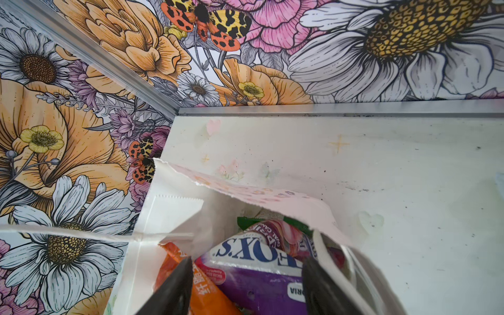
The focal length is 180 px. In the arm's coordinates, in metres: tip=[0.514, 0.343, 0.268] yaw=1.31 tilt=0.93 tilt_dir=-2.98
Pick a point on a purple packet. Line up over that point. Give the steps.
Purple packet: pixel (252, 270)
Going straight down, the gripper lands at: (279, 257)
Error right in the image ≈ -0.018 m
Error up in the image ≈ -0.009 m
Image right, in the arm's axes = (cos(yaw), sin(yaw)) = (cos(1.31), sin(1.31)) = (0.258, 0.966)
Image up, in the arm's axes = (-sin(yaw), cos(yaw)) = (-0.966, 0.258)
Move = error right × image right + error up × image up = -0.018 × (0.258, 0.966) + (-0.009) × (-0.966, 0.258) = (0.004, -0.020) m
Target = tip + move = (0.514, 0.343) + (0.004, -0.020) = (0.518, 0.323) m
Distance to move = √(0.004² + (-0.020)²) = 0.02040 m
Lined up before moving (within 0.02 m)? 0.02040 ≥ 0.02, so no
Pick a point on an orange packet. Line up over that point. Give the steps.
Orange packet: pixel (209, 302)
Going straight down, the gripper lands at: (279, 257)
Error right in the image ≈ -0.045 m
Error up in the image ≈ -0.028 m
Image right, in the arm's axes = (cos(yaw), sin(yaw)) = (cos(1.31), sin(1.31)) = (0.258, 0.966)
Image up, in the arm's axes = (-sin(yaw), cos(yaw)) = (-0.966, 0.258)
Move = error right × image right + error up × image up = -0.045 × (0.258, 0.966) + (-0.028) × (-0.966, 0.258) = (0.015, -0.051) m
Target = tip + move = (0.514, 0.343) + (0.015, -0.051) = (0.529, 0.292) m
Distance to move = √(0.015² + (-0.051)²) = 0.053 m
Lined up before moving (within 0.02 m)? 0.053 ≥ 0.02, so no
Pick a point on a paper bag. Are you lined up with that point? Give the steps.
Paper bag: pixel (193, 205)
Going straight down, the gripper lands at: (279, 257)
Error right in the image ≈ -0.072 m
Error up in the image ≈ 0.041 m
Image right, in the arm's axes = (cos(yaw), sin(yaw)) = (cos(1.31), sin(1.31)) = (0.258, 0.966)
Image up, in the arm's axes = (-sin(yaw), cos(yaw)) = (-0.966, 0.258)
Move = error right × image right + error up × image up = -0.072 × (0.258, 0.966) + 0.041 × (-0.966, 0.258) = (-0.058, -0.059) m
Target = tip + move = (0.514, 0.343) + (-0.058, -0.059) = (0.456, 0.284) m
Distance to move = √((-0.058)² + (-0.059)²) = 0.083 m
Lined up (within 0.02 m)? 0.083 ≥ 0.02, so no
